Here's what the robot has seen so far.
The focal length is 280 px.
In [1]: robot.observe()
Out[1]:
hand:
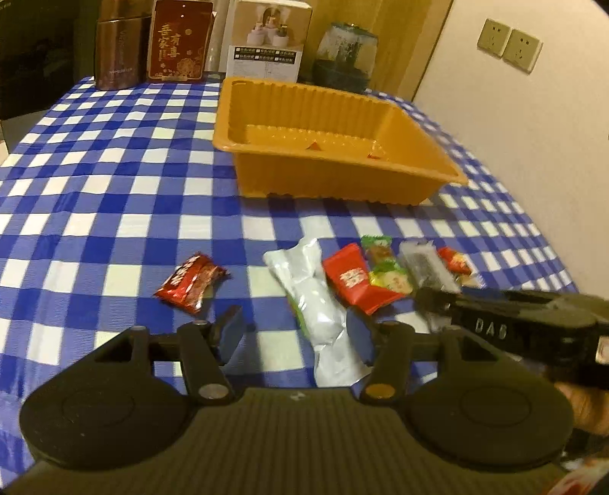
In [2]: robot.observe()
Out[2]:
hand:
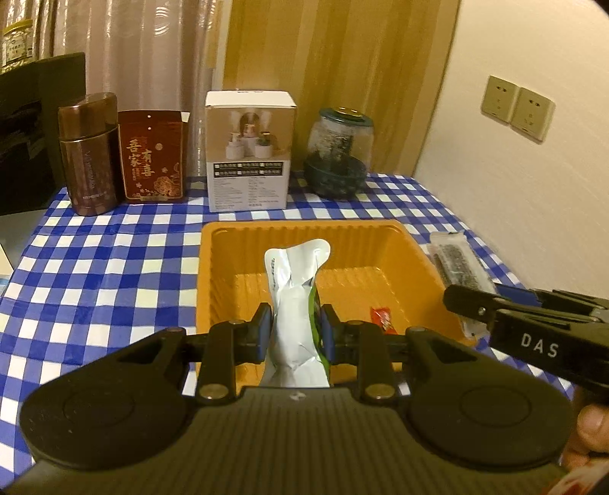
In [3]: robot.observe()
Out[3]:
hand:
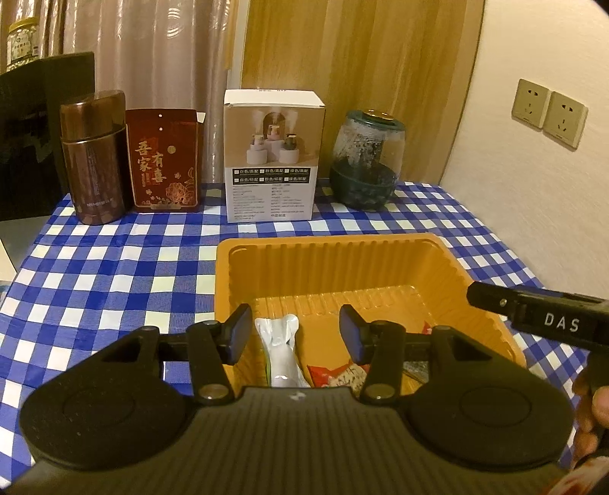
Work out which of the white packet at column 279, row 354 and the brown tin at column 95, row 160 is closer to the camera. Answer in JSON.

{"result": "white packet"}

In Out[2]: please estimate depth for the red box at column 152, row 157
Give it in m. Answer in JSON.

{"result_m": 0.399}

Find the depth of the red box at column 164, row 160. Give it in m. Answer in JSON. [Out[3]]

{"result_m": 0.366}

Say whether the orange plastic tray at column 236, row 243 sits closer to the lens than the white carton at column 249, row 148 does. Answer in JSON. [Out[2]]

{"result": true}

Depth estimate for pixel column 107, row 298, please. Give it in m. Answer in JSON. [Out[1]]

{"result_m": 0.164}

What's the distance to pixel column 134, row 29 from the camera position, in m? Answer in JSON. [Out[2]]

{"result_m": 0.852}

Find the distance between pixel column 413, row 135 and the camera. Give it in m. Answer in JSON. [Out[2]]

{"result_m": 0.639}

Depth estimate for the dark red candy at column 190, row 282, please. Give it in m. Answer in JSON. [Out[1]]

{"result_m": 0.179}

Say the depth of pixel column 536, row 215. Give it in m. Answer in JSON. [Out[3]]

{"result_m": 0.399}

